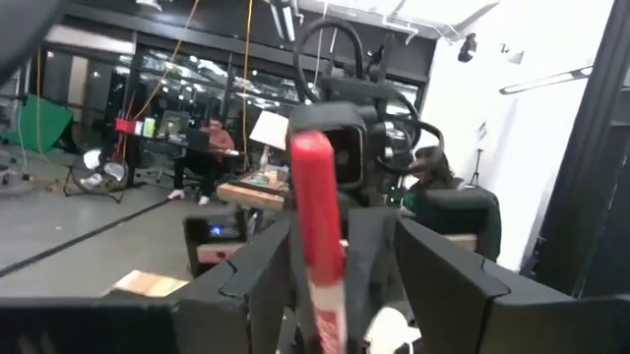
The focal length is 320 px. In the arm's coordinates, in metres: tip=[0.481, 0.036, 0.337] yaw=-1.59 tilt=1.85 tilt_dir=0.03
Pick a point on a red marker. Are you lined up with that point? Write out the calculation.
Red marker: pixel (311, 148)
Spot straight below the gripper: (332, 313)
Gap right in the picture ≈ -0.016 m
Gap up in the picture ≈ -0.026 m (measured in the arm's xy plane; from this camera angle, the point appears above the landing spot)
Picture right, in the arm's axes = (cos(yaw), sin(yaw)) = (cos(-1.59), sin(-1.59)) = (-0.019, -1.000)
Picture up, in the arm's axes = (-sin(yaw), cos(yaw)) = (1.000, -0.019)
Move = gap right · picture right + gap up · picture up = -0.016 · (-0.019, -1.000) + (-0.026) · (1.000, -0.019) = (-0.026, 0.016) m
Goal = tip + move = (0.481, 0.036) + (-0.026, 0.016) = (0.455, 0.052) m
Length of the move = √((-0.026)² + 0.016²) = 0.031 m
Lined up (within 0.02 m)? 0.031 ≥ 0.02, so no
